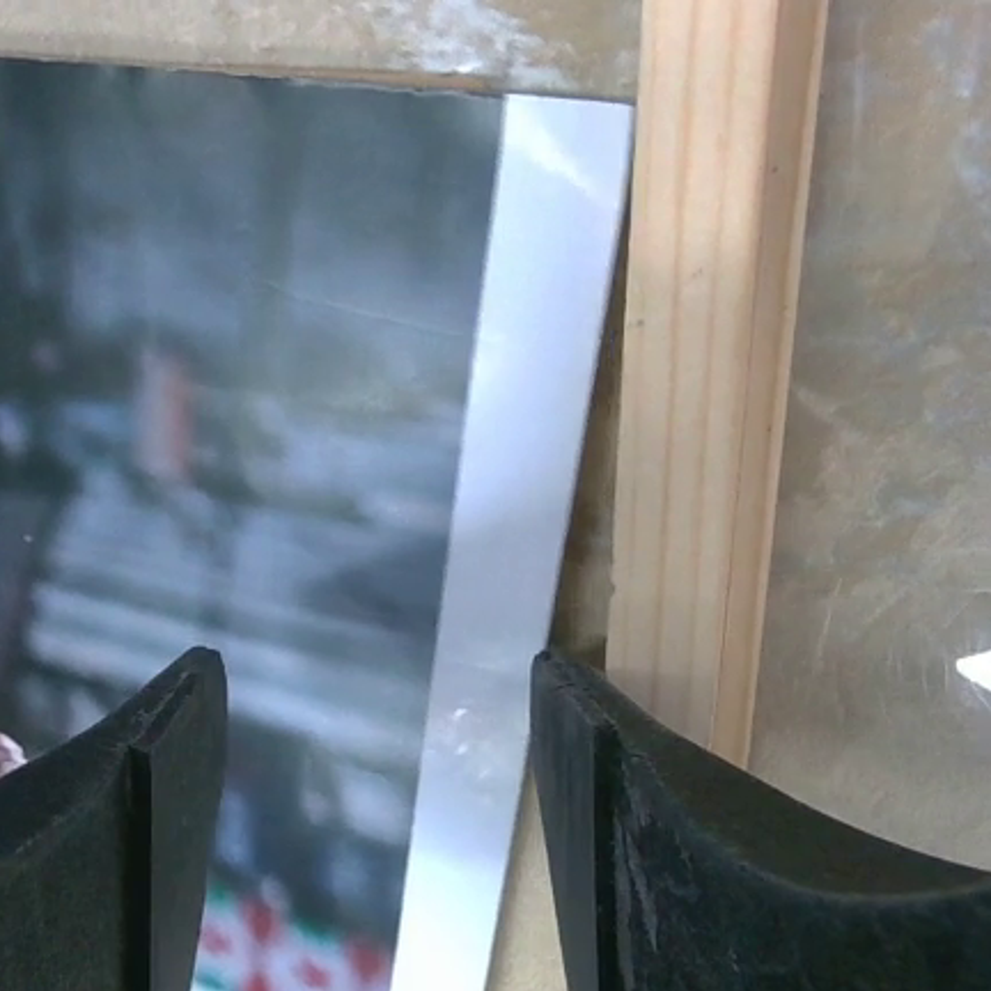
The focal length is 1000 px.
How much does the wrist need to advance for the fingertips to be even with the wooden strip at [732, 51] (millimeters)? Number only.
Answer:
37
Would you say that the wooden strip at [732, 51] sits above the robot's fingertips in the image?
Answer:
yes
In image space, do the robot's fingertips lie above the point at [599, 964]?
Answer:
yes
